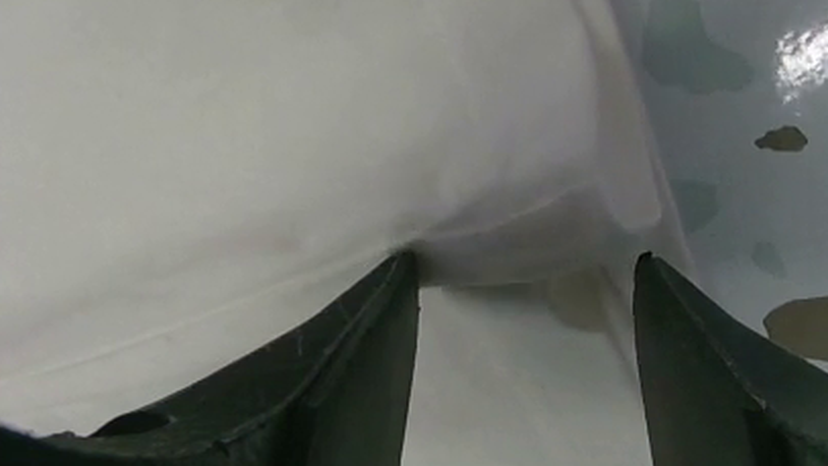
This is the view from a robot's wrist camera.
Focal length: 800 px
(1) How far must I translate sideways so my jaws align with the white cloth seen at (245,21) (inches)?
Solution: left 2.0 inches
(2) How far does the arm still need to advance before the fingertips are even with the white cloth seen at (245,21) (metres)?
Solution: roughly 0.032 metres
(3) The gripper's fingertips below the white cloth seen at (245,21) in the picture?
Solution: yes
